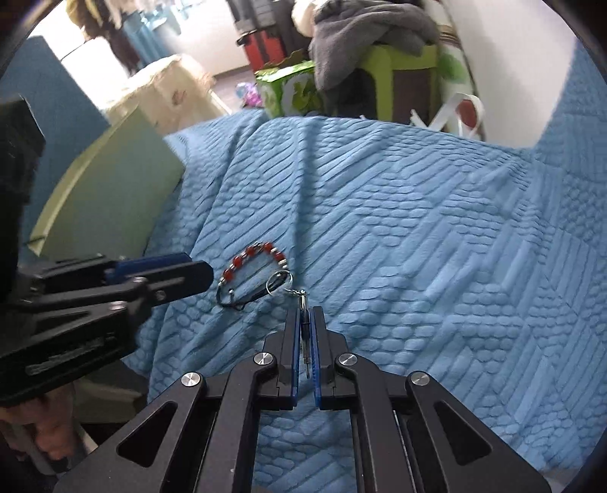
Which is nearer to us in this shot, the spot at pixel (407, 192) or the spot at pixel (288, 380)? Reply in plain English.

Between the spot at pixel (407, 192) and the spot at pixel (288, 380), the one closer to the camera is the spot at pixel (288, 380).

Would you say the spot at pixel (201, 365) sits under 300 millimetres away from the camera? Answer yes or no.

Yes

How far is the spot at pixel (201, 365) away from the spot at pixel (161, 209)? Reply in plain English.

The 3D distance between the spot at pixel (201, 365) and the spot at pixel (161, 209) comes to 178 millimetres.

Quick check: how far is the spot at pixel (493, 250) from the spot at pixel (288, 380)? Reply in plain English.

The vector from the spot at pixel (493, 250) to the spot at pixel (288, 380) has a length of 178 millimetres.

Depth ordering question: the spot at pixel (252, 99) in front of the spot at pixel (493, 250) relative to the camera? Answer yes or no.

No

